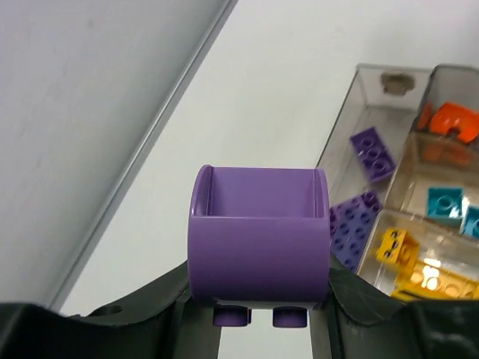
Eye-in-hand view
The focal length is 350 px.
Is the dark purple lego at pixel (378, 162) more than 1 cm wide from edge to edge? Write 1 for yes and 0 for no. Answer: 1
Considering only the vertical axis of the image, is the yellow lego at pixel (397, 251) down or up from the dark purple lego at pixel (378, 162)? Answer: down
State which way the yellow lego at pixel (397, 251) must move sideways for it to be horizontally centred in the photo. Answer: left
